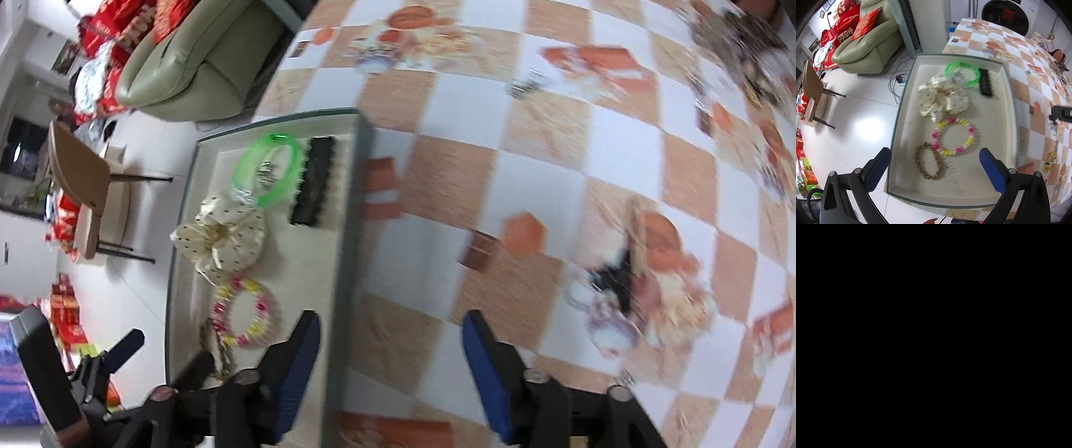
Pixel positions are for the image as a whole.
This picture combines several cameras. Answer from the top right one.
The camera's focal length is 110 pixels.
depth of the black hair clip @ (986, 83)
(in cm) 20.5 centimeters.
Estimate how far from the lens point (953, 203) is. (in cm) 12.7 centimeters.
Could you work out the distance between point (906, 61) and the shallow grey-rimmed tray @ (1012, 103) in cm? 113.5 centimeters.
Distance of the shallow grey-rimmed tray @ (1012, 103) from camera < 9 centimeters? No.
I'd like the distance from the camera to the cream dotted scrunchie @ (942, 96). (in cm) 18.5 centimeters.
